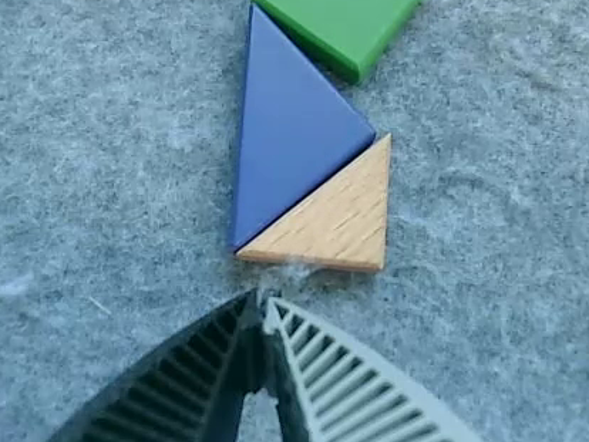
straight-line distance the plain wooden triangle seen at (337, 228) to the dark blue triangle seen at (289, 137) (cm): 2.4
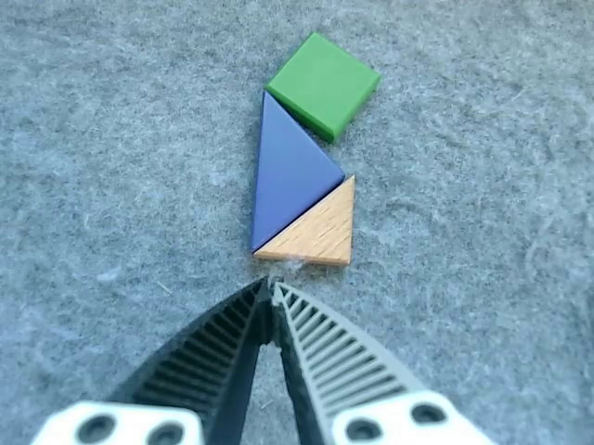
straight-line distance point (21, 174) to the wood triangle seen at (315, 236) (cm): 10.7
